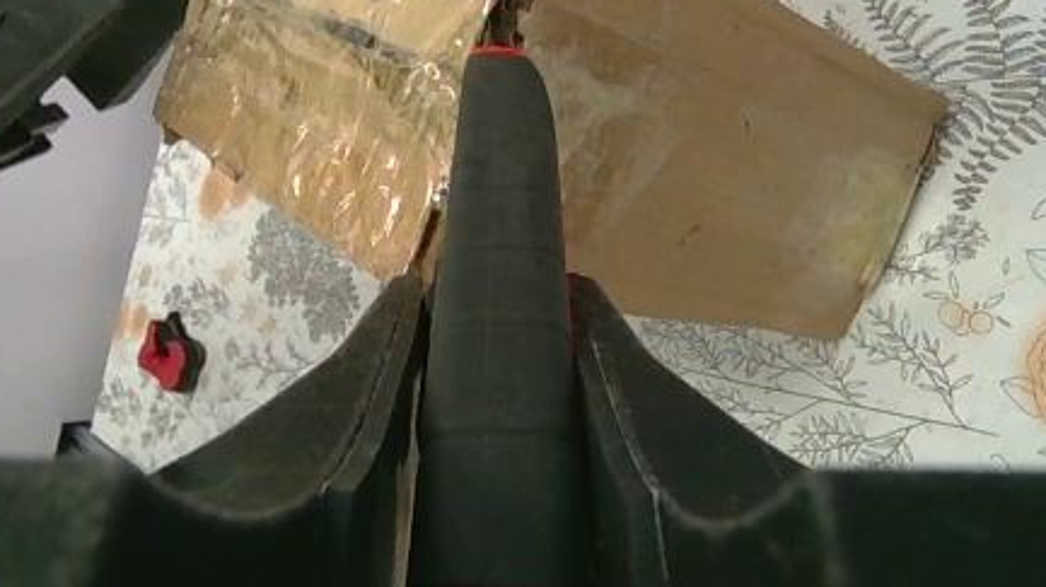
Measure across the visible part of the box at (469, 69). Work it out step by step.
Physical size ~ 26.3 cm
Edge pixels: (184, 27), (932, 138)
Apparent size = sqrt((932 - 184)**2 + (138 - 27)**2) = 756 px
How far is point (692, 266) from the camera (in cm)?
28.5
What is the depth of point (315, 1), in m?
0.264
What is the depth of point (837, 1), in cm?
39.7
